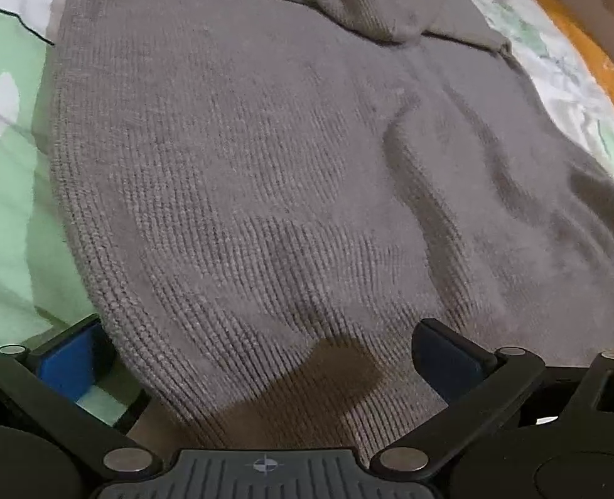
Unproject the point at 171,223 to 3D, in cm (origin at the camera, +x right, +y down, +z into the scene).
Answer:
(-4.6, -0.9, 15.3)

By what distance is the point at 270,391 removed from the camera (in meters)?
0.143

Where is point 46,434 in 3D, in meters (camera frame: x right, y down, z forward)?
(-0.043, 0.032, 0.065)

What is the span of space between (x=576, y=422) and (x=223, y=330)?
106 mm

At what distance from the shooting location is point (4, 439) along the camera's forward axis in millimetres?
58

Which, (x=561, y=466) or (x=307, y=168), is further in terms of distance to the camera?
(x=307, y=168)

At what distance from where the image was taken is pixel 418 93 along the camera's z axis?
282mm

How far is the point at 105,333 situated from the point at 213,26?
17.6cm

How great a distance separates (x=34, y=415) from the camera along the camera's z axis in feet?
0.222

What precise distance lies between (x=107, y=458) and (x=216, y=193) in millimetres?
119

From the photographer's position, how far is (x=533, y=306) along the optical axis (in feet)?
0.746

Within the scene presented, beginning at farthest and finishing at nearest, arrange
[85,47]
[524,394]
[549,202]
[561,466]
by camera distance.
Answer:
[549,202] → [85,47] → [524,394] → [561,466]

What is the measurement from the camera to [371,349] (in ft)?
0.553

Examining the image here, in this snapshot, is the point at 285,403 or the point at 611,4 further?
the point at 611,4

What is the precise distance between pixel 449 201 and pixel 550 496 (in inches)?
7.60

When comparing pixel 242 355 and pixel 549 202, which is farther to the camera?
pixel 549 202

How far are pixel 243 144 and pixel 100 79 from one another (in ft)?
0.217

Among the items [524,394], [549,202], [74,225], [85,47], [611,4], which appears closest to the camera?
[524,394]

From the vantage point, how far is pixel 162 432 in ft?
0.424

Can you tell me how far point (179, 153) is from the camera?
6.65 inches

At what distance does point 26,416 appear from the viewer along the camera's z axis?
68 millimetres

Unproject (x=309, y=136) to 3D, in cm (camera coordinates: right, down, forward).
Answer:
(0.1, -5.2, 21.1)

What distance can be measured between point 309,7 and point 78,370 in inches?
11.16
